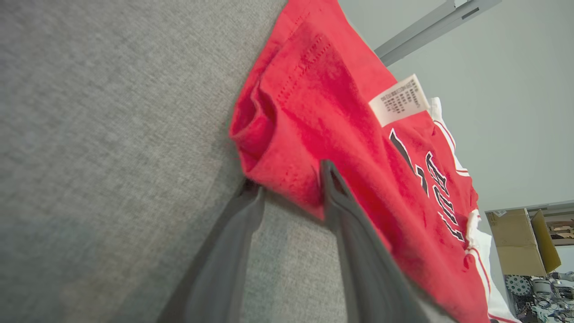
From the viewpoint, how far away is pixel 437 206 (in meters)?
0.21

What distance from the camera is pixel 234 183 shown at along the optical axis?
0.297 feet

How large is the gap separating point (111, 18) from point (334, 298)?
0.499ft

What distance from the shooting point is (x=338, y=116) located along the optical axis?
0.13m

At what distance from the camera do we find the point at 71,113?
0.06m

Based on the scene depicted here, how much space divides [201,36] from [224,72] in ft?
0.06

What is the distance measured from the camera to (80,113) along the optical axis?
6.4 centimetres

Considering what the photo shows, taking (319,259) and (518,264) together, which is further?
(518,264)

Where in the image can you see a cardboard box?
[515,242]

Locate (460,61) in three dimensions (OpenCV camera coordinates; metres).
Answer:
(0.433, -0.232, 0.533)

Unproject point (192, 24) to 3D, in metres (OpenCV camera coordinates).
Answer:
(-0.042, -0.058, 0.097)

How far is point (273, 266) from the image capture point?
0.09m

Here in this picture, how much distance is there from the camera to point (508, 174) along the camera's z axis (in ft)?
2.52

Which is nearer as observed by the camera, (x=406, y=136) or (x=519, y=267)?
(x=406, y=136)

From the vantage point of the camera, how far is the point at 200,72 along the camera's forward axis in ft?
0.31

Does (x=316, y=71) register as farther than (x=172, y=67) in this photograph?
Yes

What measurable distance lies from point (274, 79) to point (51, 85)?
83mm

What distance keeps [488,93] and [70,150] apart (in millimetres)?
809

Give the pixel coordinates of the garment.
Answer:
[341,103]
